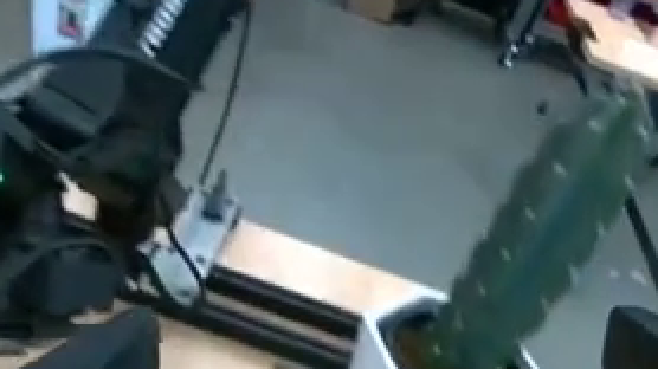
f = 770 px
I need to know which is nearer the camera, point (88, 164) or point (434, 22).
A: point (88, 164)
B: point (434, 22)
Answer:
A
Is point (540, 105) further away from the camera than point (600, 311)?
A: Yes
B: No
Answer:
A
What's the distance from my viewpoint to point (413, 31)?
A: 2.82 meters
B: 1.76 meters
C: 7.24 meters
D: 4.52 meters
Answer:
D
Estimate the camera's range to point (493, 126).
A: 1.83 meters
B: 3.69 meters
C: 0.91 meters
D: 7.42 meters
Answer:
B
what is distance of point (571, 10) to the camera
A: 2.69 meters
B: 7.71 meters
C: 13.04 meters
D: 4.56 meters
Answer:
A
